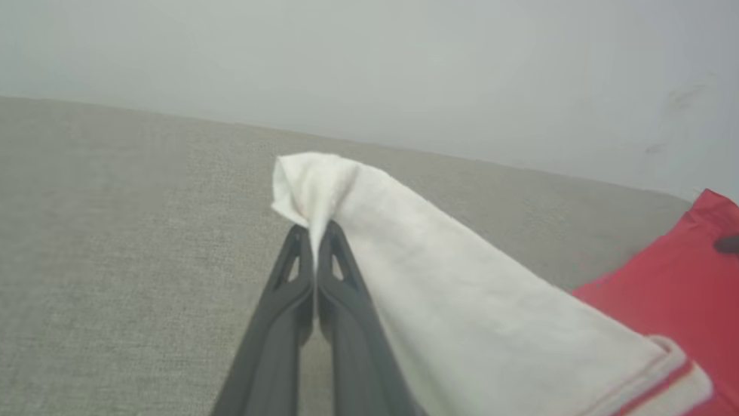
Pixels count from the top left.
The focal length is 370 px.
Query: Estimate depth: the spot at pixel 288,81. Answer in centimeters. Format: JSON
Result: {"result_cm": 53.9}
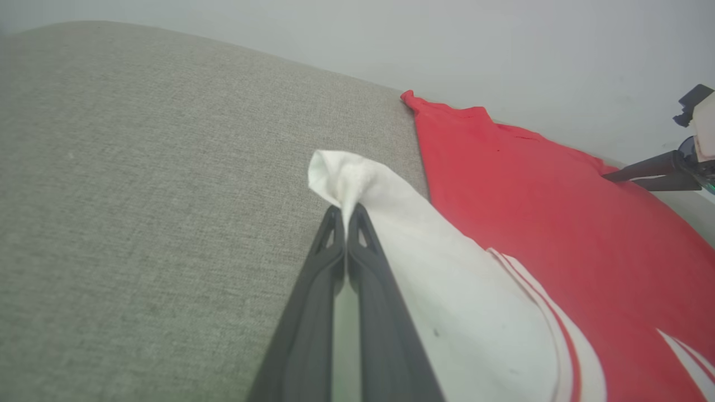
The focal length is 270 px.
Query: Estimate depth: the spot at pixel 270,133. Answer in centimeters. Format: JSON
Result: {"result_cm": 20.2}
